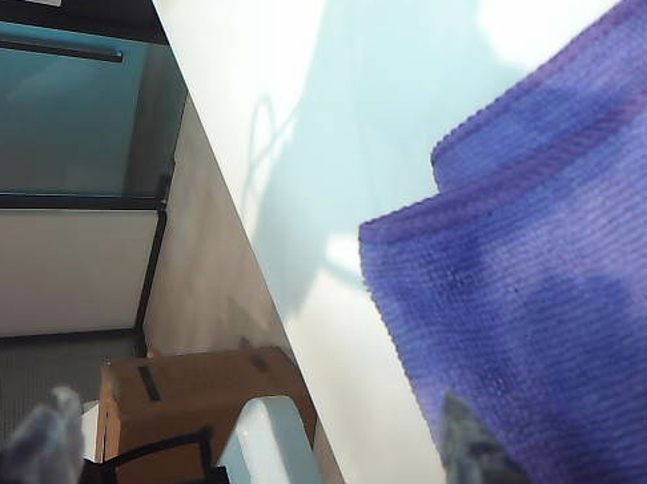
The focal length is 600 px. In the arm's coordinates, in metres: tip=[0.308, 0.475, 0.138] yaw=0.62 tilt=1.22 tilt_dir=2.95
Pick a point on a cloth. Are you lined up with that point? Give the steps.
Cloth: pixel (559, 290)
Where the gripper would land if lowered straight down: (601, 376)
Offset right in the image ~ -0.007 m
Offset up in the image ~ 0.019 m
Image right, in the arm's axes = (cos(yaw), sin(yaw)) = (cos(0.62), sin(0.62)) = (0.814, 0.581)
Image up, in the arm's axes = (-sin(yaw), cos(yaw)) = (-0.581, 0.814)
Move = offset right * image right + offset up * image up = -0.007 * (0.814, 0.581) + 0.019 * (-0.581, 0.814) = (-0.017, 0.011) m
Target = tip + move = (0.308, 0.475) + (-0.017, 0.011) = (0.291, 0.486) m
Distance to move = sqrt((-0.017)**2 + 0.011**2) = 0.02025 m
Lined up (within 0.02 m)? 0.02025 >= 0.02, so no
